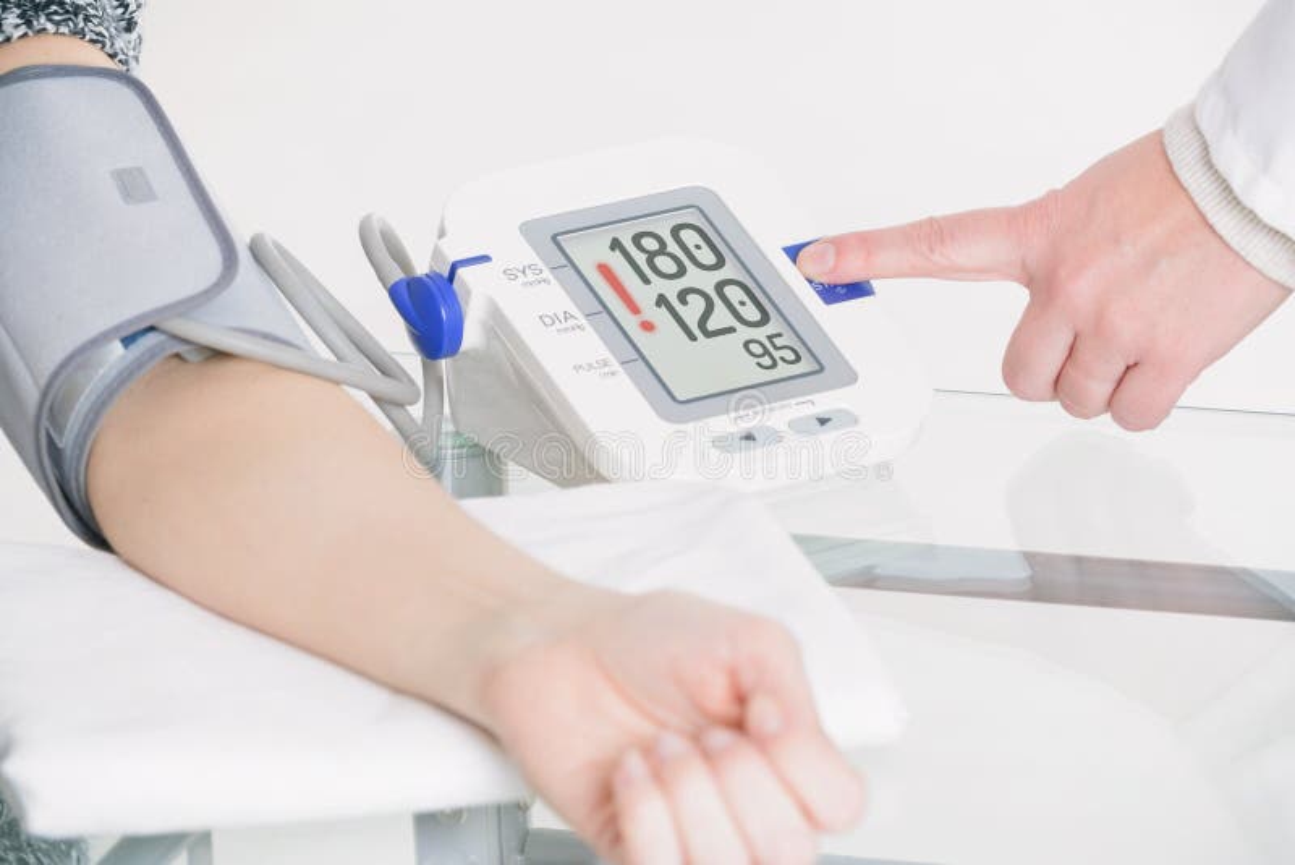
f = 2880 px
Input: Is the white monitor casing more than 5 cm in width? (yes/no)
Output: Yes
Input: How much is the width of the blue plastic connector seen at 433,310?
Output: 2.3 cm
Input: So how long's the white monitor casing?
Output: 15.4 cm
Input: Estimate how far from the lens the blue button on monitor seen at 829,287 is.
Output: 89.9 cm
